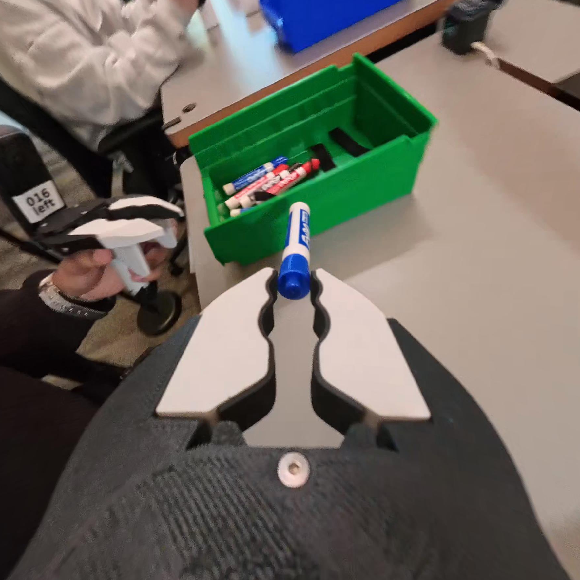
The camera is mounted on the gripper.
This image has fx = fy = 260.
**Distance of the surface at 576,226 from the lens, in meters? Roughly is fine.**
Around 0.28 m

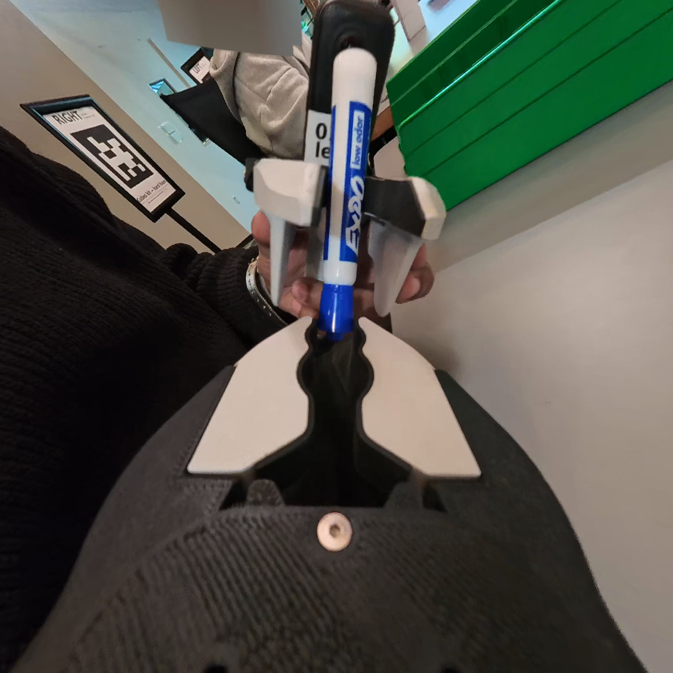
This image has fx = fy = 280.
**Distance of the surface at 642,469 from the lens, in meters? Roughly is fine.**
Around 0.12 m

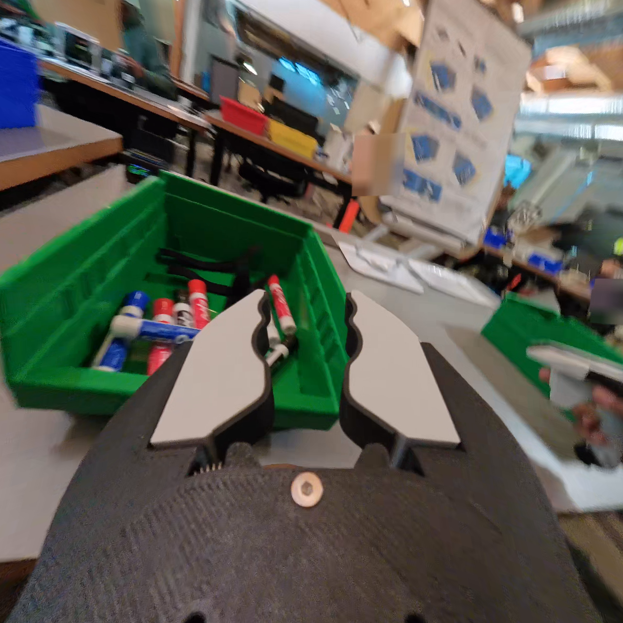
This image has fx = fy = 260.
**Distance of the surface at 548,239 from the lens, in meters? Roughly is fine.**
Around 2.47 m

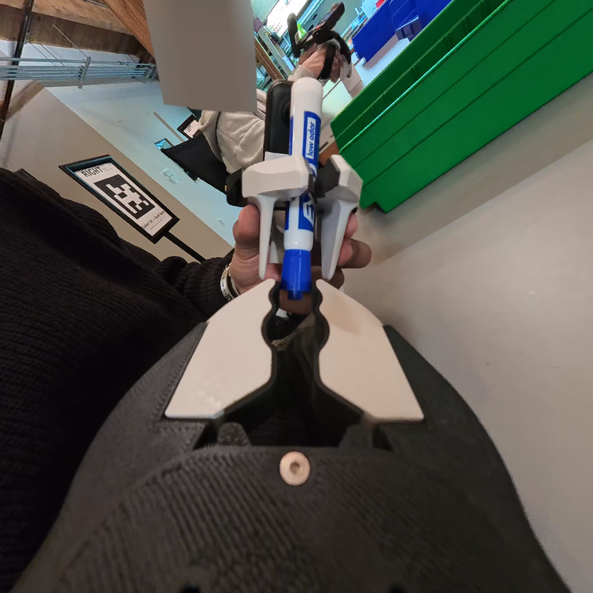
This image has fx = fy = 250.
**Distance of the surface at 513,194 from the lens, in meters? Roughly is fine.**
Around 0.21 m

